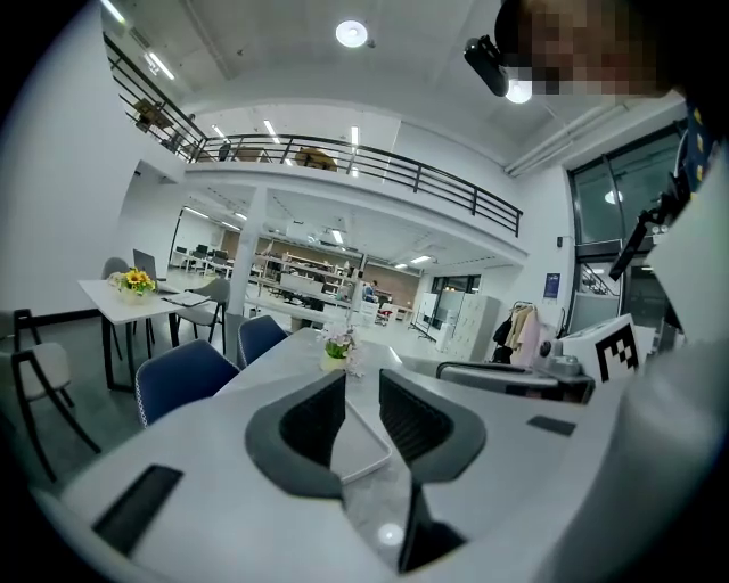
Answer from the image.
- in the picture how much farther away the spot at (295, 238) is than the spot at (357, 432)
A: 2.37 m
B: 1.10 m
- A: 2.37 m
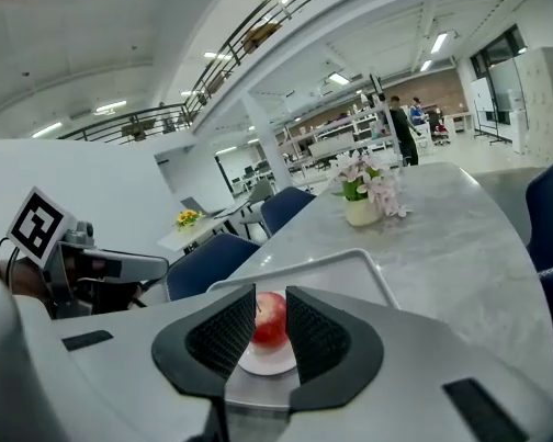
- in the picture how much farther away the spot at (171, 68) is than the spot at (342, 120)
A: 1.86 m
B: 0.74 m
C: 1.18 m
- C: 1.18 m
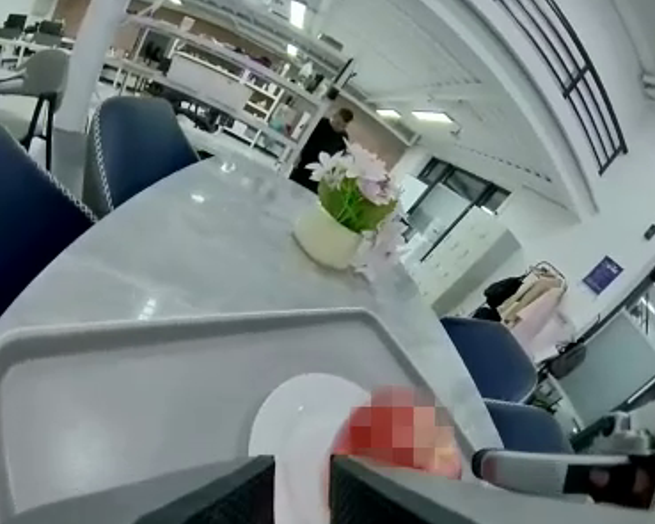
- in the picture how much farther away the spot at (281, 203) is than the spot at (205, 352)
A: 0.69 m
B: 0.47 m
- B: 0.47 m
